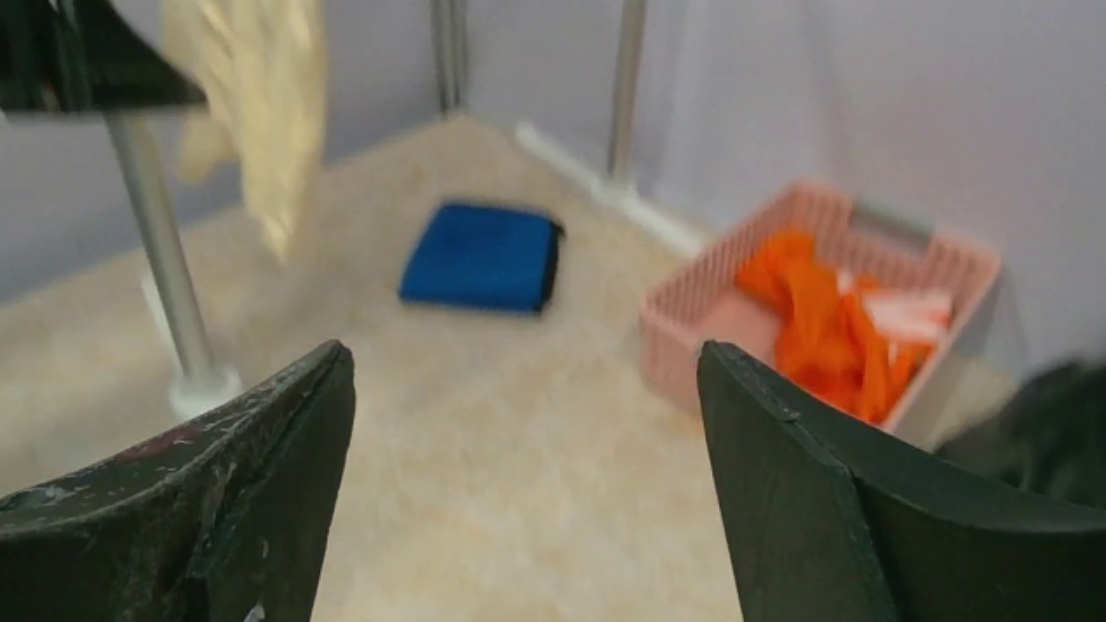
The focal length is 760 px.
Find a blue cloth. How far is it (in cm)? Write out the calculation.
Location: (483, 262)
Opposite edges: (414, 249), (556, 266)
Span in the image = sqrt((556 - 414)**2 + (266 - 249)**2) = 143 px
Real span ~ 14.7 cm
Depth = focal length * real span / span in the image = 760 * 14.7 / 143 = 78.1 cm
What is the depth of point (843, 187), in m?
0.760
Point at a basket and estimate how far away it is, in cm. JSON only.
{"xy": [887, 248], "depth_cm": 73.6}
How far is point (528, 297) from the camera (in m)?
0.717
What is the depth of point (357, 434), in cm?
60.6
